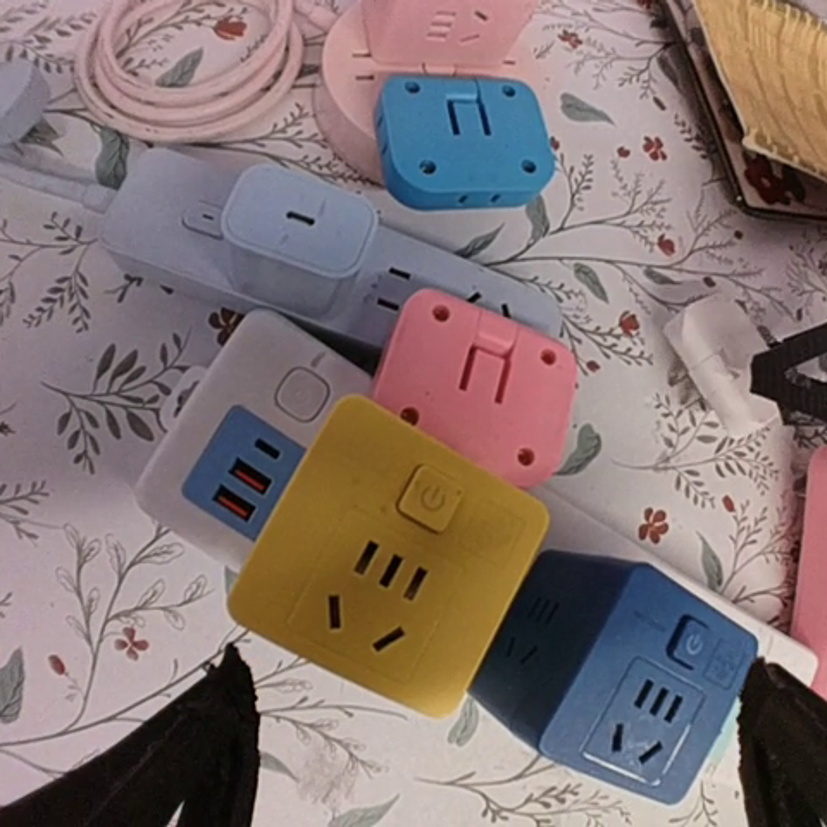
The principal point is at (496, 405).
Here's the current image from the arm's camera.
Could you estimate the x, y, z coordinates of the white power strip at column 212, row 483 relative to the camera? I'd like them in mm, and the axes are x right, y down, z forward.
(-87, 24, 166)
